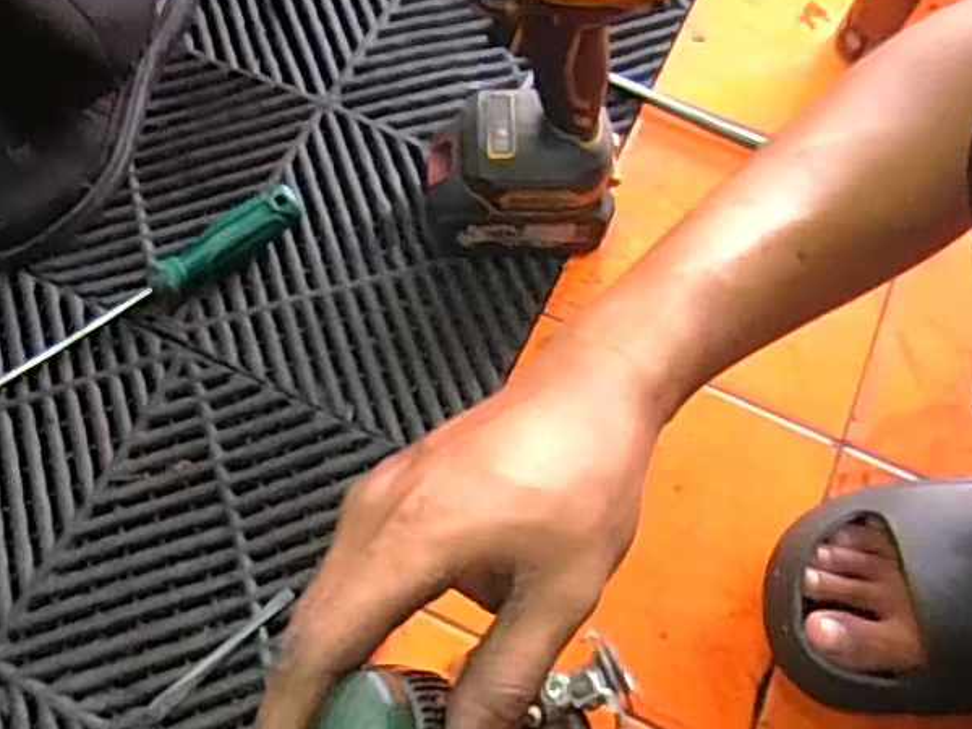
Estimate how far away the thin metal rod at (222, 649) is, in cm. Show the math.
Endpoints: (148, 718), (293, 590)
True size ~ 10.4 cm
Size in pixels = sqrt((293 - 148)**2 + (718 - 590)**2) = 193 px
Focal length ~ 910 px
Depth = focal length * true size / size in pixels = 910 * 10.4 / 193 = 49.0 cm
